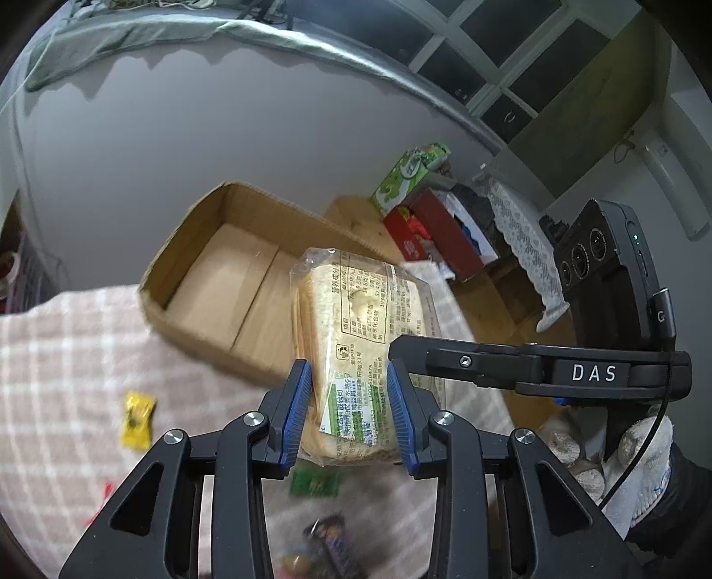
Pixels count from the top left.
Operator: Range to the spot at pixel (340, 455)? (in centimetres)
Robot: 10
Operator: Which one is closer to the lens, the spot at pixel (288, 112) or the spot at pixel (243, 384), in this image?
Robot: spot at pixel (243, 384)
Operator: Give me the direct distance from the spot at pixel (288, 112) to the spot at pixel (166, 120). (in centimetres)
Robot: 27
